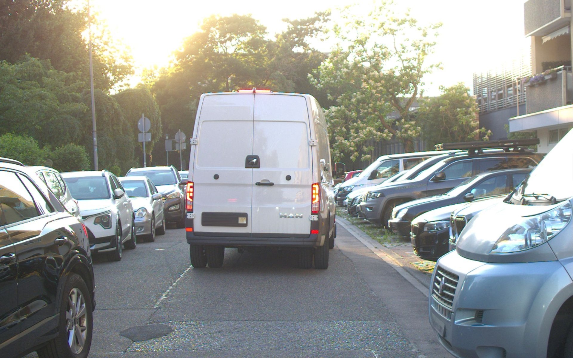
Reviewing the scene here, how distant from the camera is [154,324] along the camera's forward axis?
33.1 feet

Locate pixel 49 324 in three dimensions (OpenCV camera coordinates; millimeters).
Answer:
(-1583, 997, 6883)

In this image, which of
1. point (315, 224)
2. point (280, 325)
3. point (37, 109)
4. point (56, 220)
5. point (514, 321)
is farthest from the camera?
point (37, 109)

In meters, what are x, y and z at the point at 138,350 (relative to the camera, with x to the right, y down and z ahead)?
(-1.26, 1.50, 8.81)

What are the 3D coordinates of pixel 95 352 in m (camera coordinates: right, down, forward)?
(-1.44, 1.34, 7.78)

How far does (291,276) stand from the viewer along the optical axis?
47.2 feet

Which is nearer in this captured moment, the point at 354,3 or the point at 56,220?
the point at 56,220

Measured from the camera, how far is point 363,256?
18142 mm

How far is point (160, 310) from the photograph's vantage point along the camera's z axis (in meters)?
11.1

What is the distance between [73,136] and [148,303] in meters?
36.1

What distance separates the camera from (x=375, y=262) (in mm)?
16695

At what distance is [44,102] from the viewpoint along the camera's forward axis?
39.2 metres

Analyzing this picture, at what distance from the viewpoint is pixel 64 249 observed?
23.7ft

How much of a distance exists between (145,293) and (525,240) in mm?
6924

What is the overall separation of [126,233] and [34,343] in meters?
10.4

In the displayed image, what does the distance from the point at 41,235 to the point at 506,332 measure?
10.4 ft

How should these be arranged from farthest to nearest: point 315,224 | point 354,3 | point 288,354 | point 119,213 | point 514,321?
point 354,3
point 119,213
point 315,224
point 288,354
point 514,321

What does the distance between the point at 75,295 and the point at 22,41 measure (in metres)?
48.6

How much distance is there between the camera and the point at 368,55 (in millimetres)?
66954

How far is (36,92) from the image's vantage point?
1576 inches

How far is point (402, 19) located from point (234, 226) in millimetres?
55523

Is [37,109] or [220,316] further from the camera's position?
[37,109]
